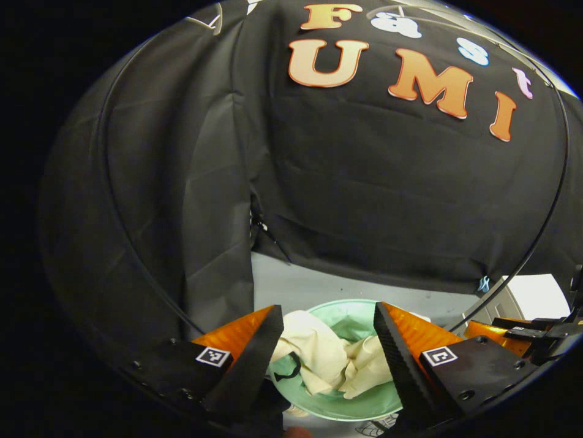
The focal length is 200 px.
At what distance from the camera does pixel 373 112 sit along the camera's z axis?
61.2 centimetres

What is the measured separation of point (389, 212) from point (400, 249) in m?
0.28

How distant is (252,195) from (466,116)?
3.742ft

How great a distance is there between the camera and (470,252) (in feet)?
2.46

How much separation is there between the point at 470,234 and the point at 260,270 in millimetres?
1201

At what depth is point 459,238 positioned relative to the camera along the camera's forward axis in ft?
2.46

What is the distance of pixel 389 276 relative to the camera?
3.394ft

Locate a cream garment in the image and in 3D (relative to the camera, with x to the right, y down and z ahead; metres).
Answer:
(328, 357), at (0.068, 0.371, 0.349)

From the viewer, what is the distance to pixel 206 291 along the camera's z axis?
0.73 meters

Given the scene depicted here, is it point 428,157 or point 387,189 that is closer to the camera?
point 428,157

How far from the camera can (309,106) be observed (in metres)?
0.69

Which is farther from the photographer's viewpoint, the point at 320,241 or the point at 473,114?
the point at 320,241

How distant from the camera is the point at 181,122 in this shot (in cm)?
54.2

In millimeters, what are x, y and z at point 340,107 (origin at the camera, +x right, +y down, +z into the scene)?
(174, -509, 650)

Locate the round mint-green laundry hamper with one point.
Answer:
(359,406)

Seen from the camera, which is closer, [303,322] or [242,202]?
[303,322]

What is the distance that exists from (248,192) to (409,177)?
0.77 metres

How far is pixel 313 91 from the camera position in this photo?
64.0cm

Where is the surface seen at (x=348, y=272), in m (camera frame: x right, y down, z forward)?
(0.335, 0.368, 1.097)
